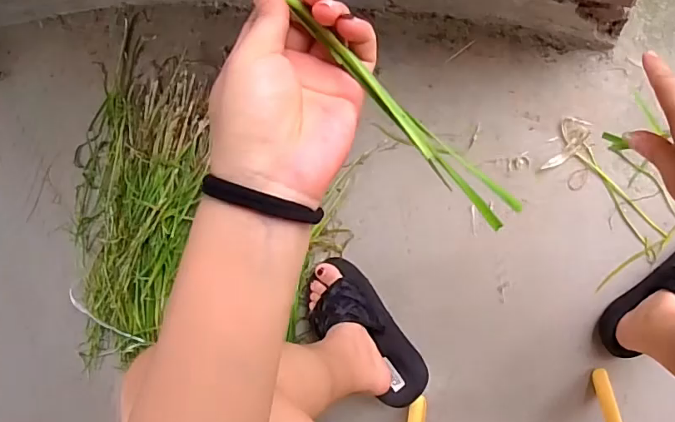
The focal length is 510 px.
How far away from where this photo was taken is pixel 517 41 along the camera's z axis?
694 mm

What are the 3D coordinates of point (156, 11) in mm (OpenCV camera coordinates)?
(-364, -397, 903)

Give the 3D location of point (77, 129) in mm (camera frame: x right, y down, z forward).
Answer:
(-555, -196, 978)

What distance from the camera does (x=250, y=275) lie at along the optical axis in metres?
0.228

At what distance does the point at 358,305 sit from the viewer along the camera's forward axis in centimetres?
71.4

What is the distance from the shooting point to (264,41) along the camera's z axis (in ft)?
0.762

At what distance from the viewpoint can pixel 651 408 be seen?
63.2 centimetres

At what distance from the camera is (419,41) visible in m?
0.742

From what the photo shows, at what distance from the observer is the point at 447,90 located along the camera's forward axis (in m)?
0.732

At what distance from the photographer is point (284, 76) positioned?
0.737ft

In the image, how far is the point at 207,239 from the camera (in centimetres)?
22.4
